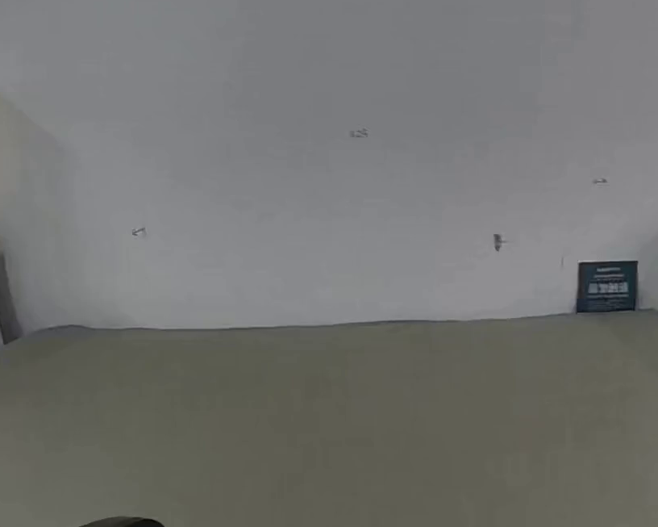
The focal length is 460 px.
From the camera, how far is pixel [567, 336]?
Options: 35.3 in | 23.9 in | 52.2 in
35.3 in
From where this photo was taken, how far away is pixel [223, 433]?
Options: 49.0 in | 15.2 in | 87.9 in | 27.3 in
27.3 in
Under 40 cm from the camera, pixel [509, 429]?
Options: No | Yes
No
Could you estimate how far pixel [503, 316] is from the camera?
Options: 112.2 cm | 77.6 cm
112.2 cm
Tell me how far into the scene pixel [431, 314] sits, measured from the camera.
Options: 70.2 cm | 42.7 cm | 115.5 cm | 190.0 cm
115.5 cm
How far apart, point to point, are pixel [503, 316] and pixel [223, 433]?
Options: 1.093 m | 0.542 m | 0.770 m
0.770 m
